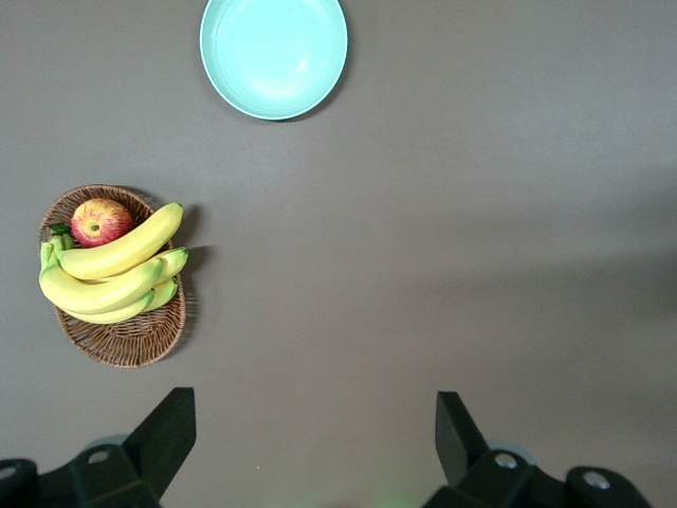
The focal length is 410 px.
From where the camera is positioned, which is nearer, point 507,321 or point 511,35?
point 511,35

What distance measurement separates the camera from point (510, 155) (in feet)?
1.893

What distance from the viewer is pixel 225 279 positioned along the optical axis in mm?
630

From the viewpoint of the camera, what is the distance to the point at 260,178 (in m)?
0.599

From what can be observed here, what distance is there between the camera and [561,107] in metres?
0.562

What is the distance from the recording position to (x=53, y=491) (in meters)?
0.099

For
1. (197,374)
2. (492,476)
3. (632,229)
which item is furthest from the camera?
(197,374)

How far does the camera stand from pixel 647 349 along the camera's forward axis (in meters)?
0.619

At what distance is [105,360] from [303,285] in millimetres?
328

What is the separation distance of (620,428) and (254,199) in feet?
2.209

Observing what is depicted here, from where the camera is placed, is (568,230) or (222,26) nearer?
(222,26)

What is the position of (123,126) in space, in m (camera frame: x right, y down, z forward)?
(-0.320, -0.193, 0.595)

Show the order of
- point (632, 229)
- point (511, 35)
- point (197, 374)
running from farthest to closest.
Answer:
point (197, 374)
point (632, 229)
point (511, 35)

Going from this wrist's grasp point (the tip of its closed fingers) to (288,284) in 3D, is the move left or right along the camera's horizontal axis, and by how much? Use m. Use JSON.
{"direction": "left", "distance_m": 0.071}

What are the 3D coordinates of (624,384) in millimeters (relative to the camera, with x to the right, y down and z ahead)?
(439, 196, 631)

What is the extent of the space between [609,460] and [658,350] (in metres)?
0.195

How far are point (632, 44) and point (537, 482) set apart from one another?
0.654m

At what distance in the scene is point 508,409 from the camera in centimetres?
64.7

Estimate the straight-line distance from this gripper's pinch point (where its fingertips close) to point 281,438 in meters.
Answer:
0.572

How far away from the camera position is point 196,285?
0.634m

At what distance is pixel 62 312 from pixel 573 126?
2.607 ft

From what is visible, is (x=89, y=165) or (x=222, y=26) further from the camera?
(x=89, y=165)

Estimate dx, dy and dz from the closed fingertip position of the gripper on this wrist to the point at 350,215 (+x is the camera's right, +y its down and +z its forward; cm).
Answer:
(2.3, -12.5, 43.8)

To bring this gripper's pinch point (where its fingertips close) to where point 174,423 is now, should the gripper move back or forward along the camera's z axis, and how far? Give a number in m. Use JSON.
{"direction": "back", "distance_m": 0.033}

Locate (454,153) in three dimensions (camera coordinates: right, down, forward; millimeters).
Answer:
(159, -148, 580)

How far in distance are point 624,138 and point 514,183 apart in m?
0.160

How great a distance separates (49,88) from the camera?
1.934ft
